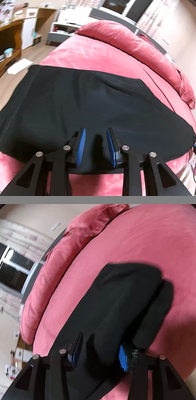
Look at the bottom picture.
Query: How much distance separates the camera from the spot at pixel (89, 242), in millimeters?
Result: About 601 millimeters.
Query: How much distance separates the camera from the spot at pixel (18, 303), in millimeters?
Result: About 1496 millimeters.
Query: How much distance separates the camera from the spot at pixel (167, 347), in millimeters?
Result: About 78 millimeters.
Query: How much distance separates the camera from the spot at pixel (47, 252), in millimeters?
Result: About 1499 millimeters.
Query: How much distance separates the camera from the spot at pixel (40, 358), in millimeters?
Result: About 57 millimeters.
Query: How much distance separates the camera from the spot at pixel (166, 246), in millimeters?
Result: About 132 millimeters.
